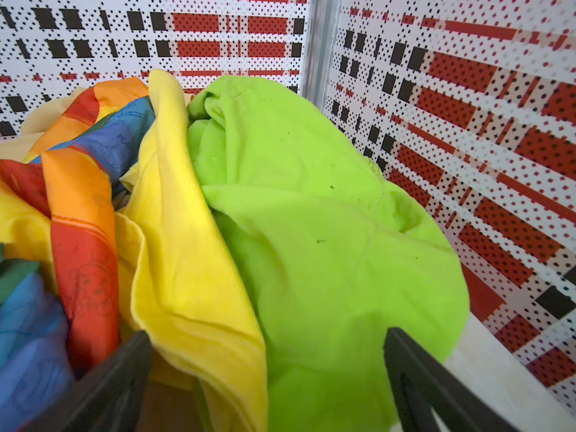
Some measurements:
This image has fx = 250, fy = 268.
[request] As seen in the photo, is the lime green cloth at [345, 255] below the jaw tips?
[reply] no
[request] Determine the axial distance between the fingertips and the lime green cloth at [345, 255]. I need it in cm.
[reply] 3.3 cm
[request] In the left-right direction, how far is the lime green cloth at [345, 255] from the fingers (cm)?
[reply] right: 3.6 cm
